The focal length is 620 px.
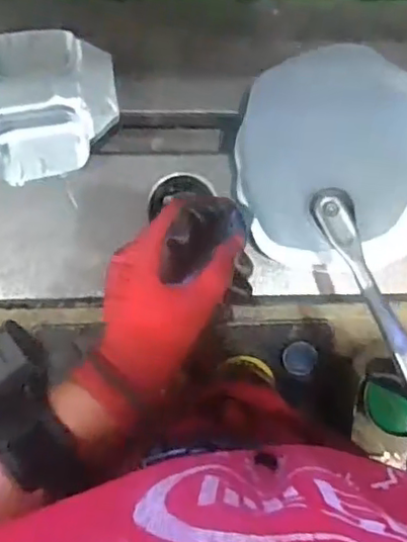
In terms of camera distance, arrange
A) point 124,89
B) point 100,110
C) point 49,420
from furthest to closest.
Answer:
point 124,89
point 100,110
point 49,420

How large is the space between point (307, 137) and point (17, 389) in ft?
0.80

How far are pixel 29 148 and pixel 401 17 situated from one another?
1.022 feet

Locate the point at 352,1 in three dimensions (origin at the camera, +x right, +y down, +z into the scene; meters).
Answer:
(0.115, -0.208, 0.459)

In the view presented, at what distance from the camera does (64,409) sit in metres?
0.36

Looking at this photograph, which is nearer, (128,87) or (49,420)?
(49,420)

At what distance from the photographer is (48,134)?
457 mm

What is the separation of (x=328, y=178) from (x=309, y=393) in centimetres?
22.2

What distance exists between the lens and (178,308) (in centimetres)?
36.5

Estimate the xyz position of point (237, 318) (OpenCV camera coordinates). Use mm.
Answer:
(30, 40, 539)

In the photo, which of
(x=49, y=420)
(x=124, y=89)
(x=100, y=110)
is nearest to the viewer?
(x=49, y=420)

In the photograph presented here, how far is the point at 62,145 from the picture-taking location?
46.0cm

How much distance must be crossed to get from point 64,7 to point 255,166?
20.5 centimetres

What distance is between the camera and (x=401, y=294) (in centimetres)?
47.7

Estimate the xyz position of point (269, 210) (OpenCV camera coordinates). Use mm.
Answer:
(47, -43, 436)

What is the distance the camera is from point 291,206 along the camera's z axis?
42.7cm

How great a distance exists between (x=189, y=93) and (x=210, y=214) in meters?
0.16

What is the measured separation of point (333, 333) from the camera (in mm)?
538

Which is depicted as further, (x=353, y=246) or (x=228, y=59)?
(x=228, y=59)

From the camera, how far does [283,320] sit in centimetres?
54.2

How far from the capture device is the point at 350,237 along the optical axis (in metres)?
0.38

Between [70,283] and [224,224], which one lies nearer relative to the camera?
[224,224]

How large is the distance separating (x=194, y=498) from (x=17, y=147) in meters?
0.30
